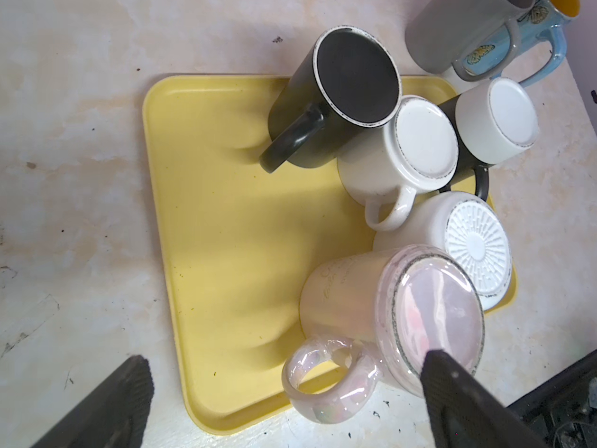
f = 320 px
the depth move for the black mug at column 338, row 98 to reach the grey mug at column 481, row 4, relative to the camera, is farther
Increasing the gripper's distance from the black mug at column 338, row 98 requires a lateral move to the left.
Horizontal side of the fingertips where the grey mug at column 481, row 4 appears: right
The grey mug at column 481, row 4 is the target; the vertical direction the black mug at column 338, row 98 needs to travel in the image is up.
